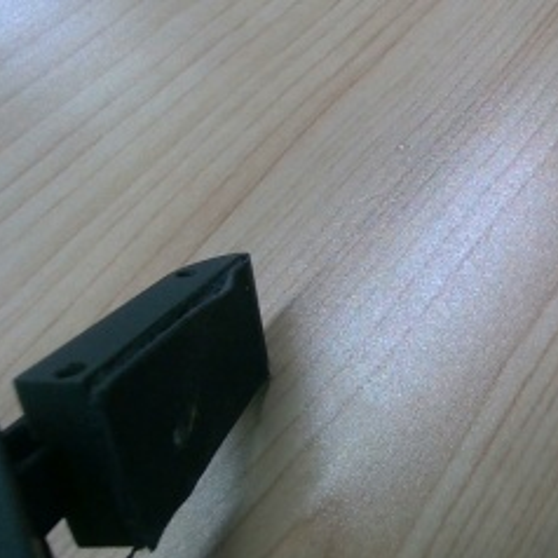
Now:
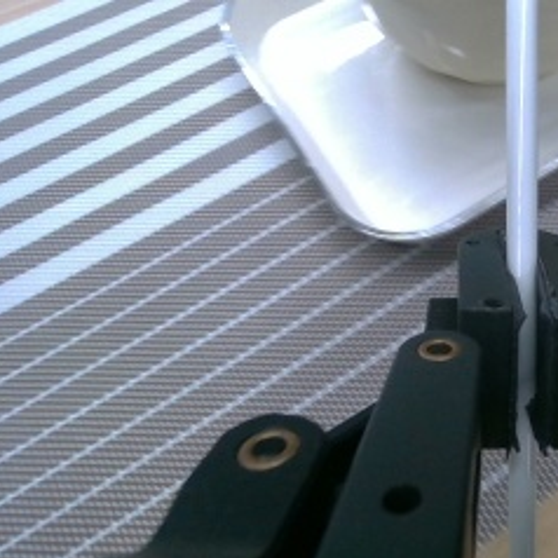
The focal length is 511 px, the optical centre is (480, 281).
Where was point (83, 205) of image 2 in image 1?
out of view
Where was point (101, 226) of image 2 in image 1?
out of view
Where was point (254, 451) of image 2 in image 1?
on the gripper
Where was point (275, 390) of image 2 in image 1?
out of view
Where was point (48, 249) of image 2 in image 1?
out of view
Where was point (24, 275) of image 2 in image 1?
out of view
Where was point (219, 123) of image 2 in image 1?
out of view
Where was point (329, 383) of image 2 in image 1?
out of view
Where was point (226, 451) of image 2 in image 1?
on the gripper
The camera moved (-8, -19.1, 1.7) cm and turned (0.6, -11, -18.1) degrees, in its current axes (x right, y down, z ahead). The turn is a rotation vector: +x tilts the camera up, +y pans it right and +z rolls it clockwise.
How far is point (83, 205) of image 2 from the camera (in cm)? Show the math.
In image 1: out of view, so can't triangulate
Depth by eye: about 19.2 cm
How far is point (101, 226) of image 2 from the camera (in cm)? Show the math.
In image 1: out of view, so can't triangulate
Depth by eye: about 18.8 cm
